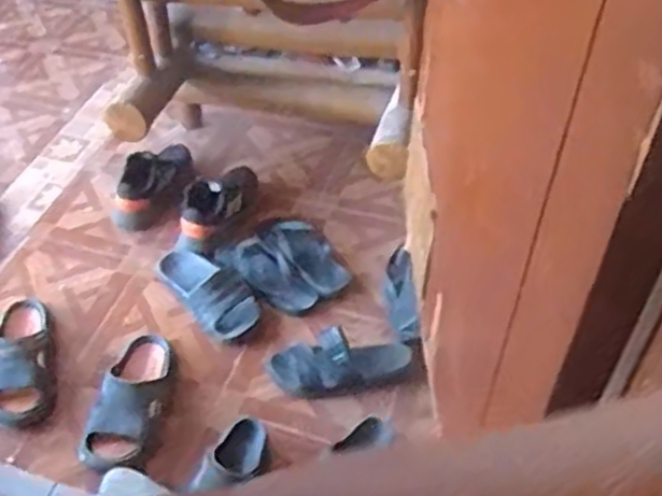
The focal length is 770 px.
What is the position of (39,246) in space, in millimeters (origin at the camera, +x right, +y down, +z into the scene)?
(-690, -5, 1763)

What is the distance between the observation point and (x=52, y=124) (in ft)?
7.464

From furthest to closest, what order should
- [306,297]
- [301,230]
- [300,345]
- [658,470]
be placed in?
[301,230] > [306,297] > [300,345] > [658,470]

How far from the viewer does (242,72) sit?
1992mm

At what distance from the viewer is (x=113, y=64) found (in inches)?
101.18

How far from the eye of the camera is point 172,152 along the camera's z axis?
196.2cm

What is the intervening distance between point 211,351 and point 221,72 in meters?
0.781

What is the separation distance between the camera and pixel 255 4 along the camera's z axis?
1820 mm

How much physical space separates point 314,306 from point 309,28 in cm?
62.5

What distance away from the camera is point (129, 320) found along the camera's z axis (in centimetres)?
164.3

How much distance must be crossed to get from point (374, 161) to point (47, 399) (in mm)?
819

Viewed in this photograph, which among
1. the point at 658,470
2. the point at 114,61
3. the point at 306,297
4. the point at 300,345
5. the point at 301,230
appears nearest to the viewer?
the point at 658,470

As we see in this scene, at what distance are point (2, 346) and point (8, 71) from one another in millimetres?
1388

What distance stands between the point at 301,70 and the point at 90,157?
0.614 m

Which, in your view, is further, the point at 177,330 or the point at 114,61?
the point at 114,61

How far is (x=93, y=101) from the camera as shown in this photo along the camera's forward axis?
233.6 cm

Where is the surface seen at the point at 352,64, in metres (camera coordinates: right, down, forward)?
(0.044, -0.426, 1.853)

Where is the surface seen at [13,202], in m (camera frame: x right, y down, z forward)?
(-0.851, -0.125, 1.993)

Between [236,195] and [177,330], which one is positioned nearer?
[177,330]

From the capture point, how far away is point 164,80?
184.1 cm

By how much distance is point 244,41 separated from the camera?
1.887 m

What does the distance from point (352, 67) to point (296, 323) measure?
0.642 m

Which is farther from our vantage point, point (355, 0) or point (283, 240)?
point (283, 240)
